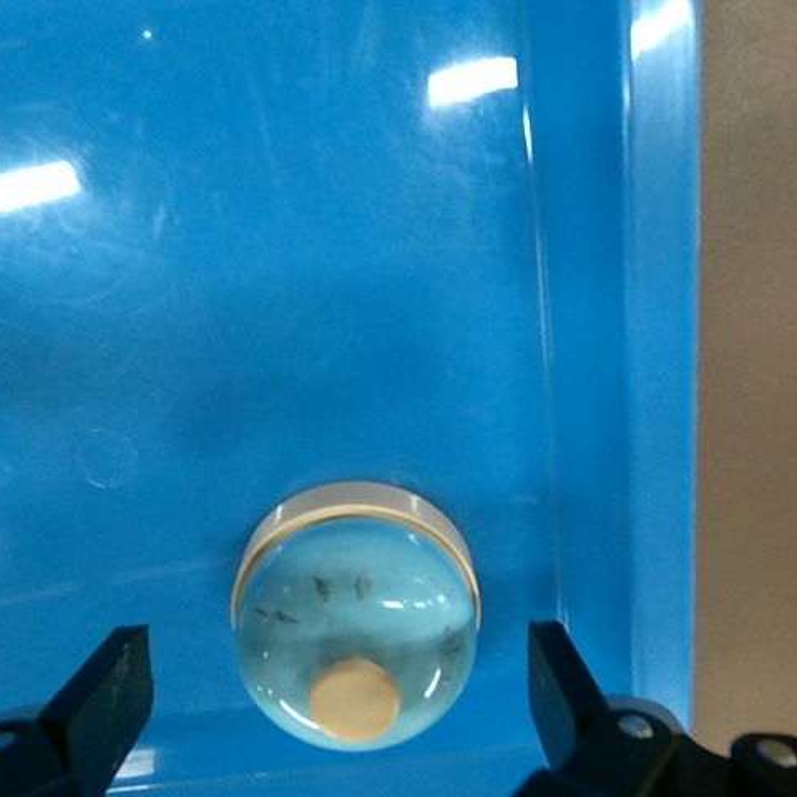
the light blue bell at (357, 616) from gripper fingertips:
3.0 centimeters
